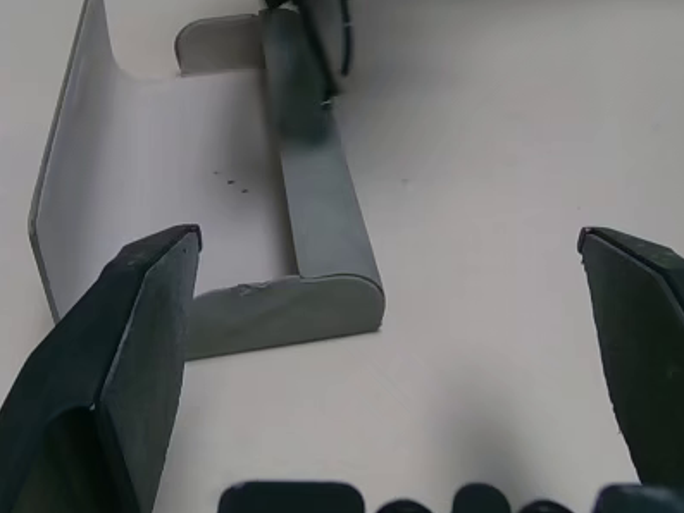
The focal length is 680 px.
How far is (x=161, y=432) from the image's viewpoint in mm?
100

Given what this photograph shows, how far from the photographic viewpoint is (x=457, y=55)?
0.29 meters

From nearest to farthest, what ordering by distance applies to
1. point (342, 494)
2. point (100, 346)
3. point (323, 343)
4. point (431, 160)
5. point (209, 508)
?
point (342, 494) → point (100, 346) → point (209, 508) → point (323, 343) → point (431, 160)

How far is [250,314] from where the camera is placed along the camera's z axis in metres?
0.18

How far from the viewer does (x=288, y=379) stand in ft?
0.60

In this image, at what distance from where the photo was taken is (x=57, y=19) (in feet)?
1.11

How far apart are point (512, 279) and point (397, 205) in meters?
0.05

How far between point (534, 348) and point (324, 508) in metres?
0.13

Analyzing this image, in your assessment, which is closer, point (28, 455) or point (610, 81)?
point (28, 455)

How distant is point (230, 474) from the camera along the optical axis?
16.4 centimetres

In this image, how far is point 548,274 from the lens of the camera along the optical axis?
0.20m

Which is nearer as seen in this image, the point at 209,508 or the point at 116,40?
the point at 209,508

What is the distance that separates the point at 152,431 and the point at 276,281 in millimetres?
79

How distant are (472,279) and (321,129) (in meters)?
0.07

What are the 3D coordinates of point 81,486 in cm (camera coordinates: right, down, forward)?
(-3.1, 2.7, 8.2)

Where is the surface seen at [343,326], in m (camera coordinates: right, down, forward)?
(0.000, 0.019, 0.187)

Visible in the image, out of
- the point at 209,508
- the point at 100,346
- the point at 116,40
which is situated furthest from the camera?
the point at 116,40

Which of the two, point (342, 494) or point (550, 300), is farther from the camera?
point (550, 300)

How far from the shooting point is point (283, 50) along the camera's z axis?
9.85 inches

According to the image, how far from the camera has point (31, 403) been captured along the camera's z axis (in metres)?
0.08

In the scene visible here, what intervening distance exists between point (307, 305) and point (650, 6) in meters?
0.25

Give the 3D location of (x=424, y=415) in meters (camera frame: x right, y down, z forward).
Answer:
(0.021, 0.039, 0.172)

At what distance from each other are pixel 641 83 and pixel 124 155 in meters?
0.21
